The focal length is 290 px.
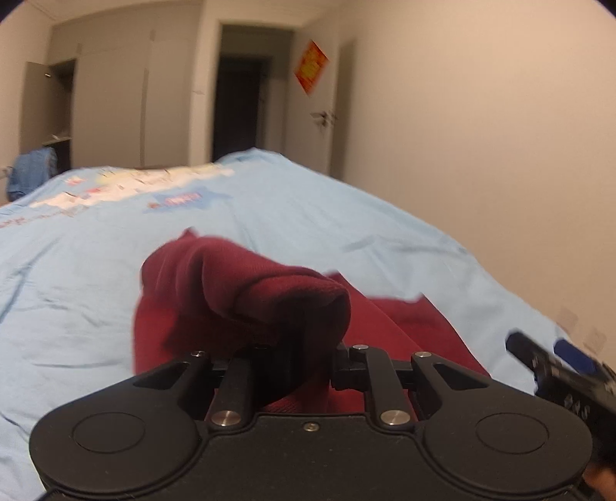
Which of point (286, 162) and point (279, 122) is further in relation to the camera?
point (279, 122)

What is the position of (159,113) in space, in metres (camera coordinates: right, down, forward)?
(-1.592, -1.543, 2.355)

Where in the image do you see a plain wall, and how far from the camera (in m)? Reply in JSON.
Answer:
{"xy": [481, 135], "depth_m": 1.316}

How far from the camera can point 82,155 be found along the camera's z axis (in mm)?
2163

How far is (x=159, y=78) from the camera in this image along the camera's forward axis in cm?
218.6

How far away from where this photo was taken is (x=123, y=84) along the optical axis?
6.717 feet

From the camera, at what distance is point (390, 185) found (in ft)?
7.091

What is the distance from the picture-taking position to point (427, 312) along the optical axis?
34.1 cm

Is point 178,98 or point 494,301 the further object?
point 178,98

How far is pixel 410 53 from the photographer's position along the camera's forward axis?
164.5cm

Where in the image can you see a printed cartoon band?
(127, 189)

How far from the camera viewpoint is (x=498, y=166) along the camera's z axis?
4.141 ft

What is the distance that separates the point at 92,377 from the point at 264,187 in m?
0.801

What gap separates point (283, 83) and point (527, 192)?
394.3 centimetres

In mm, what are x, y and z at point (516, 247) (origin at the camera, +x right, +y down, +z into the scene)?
(1059, -89, 1245)

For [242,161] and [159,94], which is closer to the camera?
[242,161]

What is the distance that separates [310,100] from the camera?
237.7cm

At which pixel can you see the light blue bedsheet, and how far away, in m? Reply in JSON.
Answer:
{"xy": [96, 278], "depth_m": 0.371}

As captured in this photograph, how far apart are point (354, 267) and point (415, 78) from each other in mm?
1919

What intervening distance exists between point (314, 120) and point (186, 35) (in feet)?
5.774
